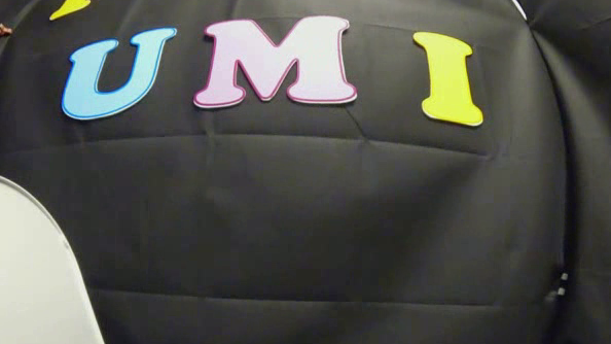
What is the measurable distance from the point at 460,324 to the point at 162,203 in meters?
0.710

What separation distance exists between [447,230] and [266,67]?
568 millimetres

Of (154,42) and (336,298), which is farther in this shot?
(154,42)

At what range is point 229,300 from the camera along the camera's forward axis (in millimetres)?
608

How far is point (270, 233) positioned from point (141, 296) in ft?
1.036

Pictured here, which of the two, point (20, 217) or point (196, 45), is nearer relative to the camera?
point (20, 217)

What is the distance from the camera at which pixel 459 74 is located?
0.763 meters

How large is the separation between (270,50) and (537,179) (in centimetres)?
72.4

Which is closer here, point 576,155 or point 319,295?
point 319,295

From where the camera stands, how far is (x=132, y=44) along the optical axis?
76.1 centimetres

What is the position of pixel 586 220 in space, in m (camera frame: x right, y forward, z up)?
(0.687, 0.612, -0.074)

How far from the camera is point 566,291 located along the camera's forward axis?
0.611 meters

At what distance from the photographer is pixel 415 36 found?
0.784 m

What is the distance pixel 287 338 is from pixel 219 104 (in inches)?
22.96

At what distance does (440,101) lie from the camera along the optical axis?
740 millimetres

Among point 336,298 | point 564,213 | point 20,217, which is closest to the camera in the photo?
point 20,217

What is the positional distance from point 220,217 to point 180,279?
0.167m

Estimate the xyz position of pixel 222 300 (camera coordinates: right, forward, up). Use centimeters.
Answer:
(-16.7, 60.7, -28.4)

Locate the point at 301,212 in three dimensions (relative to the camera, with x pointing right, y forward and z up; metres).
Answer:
(-0.007, 0.660, -0.091)

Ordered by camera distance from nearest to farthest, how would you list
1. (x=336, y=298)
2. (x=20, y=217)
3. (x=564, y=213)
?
(x=20, y=217), (x=336, y=298), (x=564, y=213)

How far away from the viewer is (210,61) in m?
0.746

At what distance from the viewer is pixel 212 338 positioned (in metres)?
0.584

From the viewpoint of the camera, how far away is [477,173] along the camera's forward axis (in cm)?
69.8
